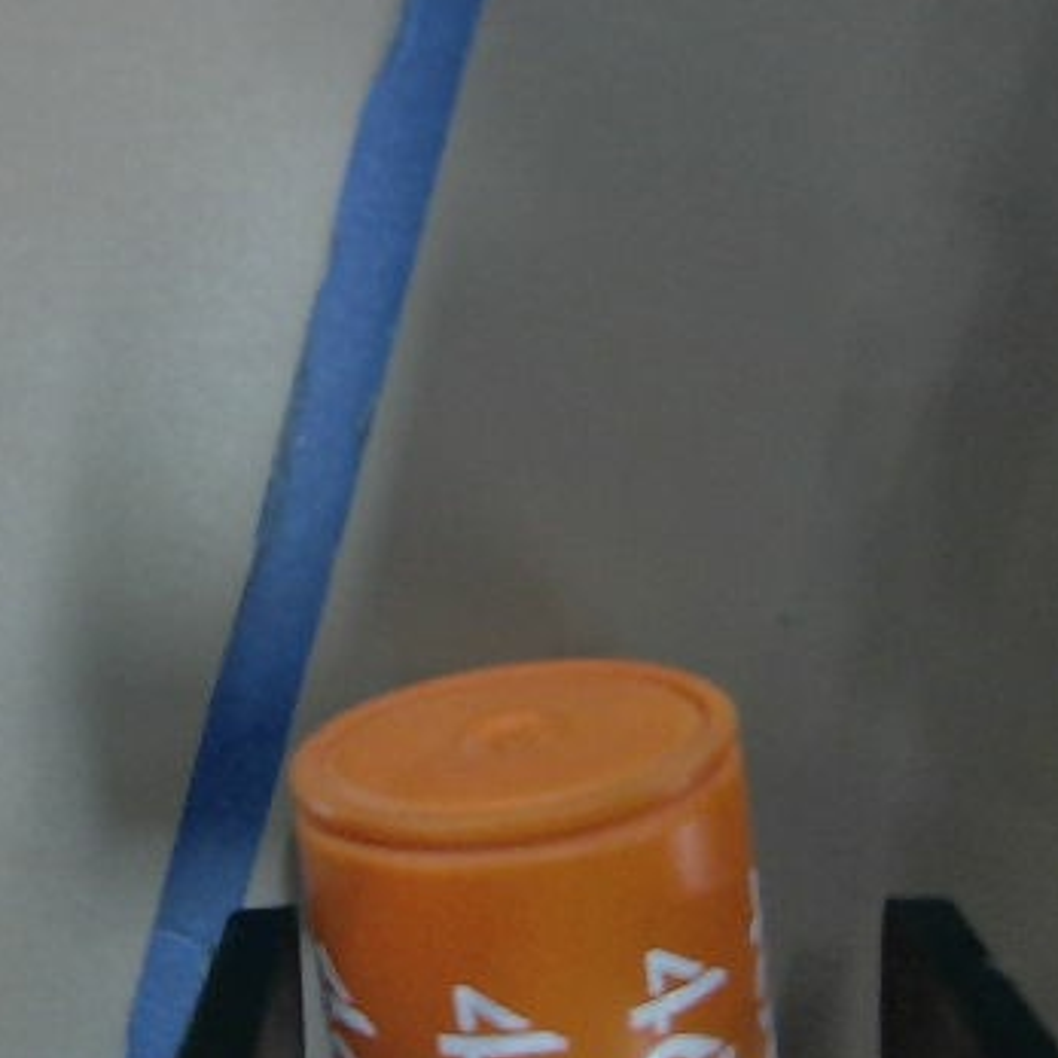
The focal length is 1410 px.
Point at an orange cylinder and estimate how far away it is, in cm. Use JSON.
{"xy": [522, 833], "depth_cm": 12.6}
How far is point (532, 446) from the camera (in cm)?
16.6
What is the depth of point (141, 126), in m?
0.159
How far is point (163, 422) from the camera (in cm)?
16.4
